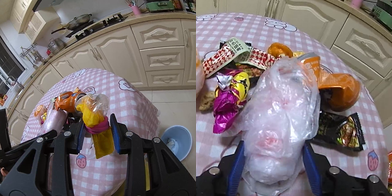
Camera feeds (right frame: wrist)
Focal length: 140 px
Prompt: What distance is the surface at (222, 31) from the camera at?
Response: 0.233 m

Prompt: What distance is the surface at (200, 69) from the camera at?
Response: 0.109 m

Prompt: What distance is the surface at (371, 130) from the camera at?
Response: 0.199 m

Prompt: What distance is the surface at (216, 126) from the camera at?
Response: 0.102 m

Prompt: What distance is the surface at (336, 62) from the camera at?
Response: 0.277 m

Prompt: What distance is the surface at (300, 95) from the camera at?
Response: 0.119 m

